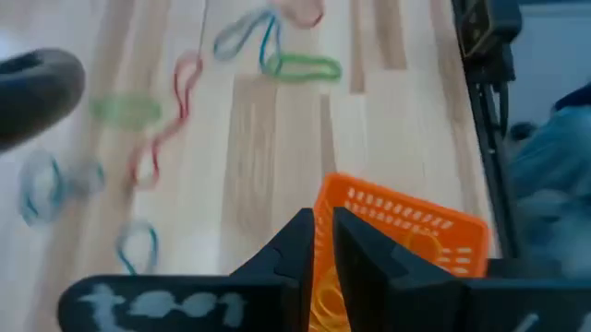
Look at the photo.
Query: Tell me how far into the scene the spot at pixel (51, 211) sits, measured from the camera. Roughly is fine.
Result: 28 cm
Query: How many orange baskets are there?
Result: Just one.
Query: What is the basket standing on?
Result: The basket is on a wooden tabletop.
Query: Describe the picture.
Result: A black gripper is over a light wooden table with scattered colourful loops, some linked together, and a plastic basket.
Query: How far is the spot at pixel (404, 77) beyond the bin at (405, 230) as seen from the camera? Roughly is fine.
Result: 6 cm
